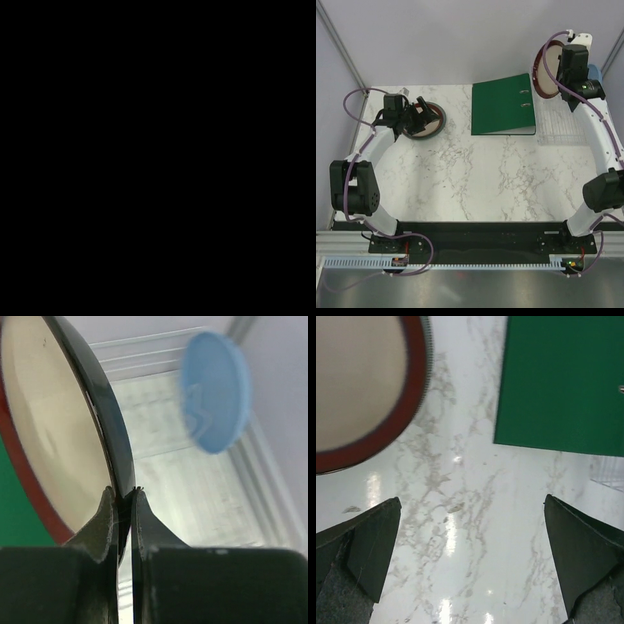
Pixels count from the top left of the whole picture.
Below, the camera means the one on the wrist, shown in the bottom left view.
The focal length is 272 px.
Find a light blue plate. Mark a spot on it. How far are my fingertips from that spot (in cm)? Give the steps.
Where the fingertips would meet: pixel (126, 496), depth ≈ 14.9 cm
Light blue plate: pixel (214, 390), depth ≈ 44.2 cm
Forward = object depth - fingertip depth = 44.2 - 14.9 = 29.3 cm
Right of the fingertips ≈ 14.1 cm
Down from the fingertips ≈ -13.5 cm
Straight-line distance = √(forward² + right² + down²) = √(29.3² + 14.1² + (-13.5)²) = 35.2 cm
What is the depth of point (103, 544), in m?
0.078
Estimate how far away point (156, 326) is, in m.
0.461
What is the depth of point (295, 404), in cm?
43.0
